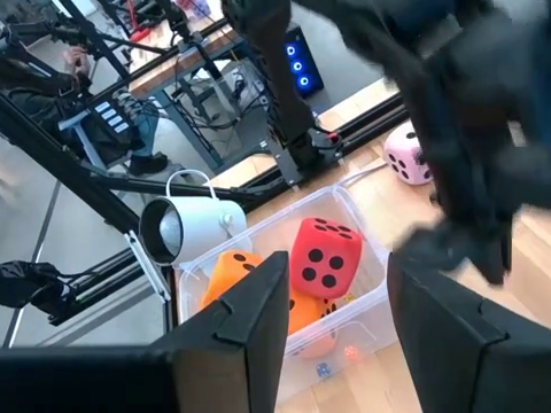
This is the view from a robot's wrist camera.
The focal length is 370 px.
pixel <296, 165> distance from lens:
0.77 m
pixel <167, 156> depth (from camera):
2.79 m
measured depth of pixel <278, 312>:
0.08 m
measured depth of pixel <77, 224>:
2.94 m
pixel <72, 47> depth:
1.91 m
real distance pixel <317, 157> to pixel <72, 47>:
1.72 m
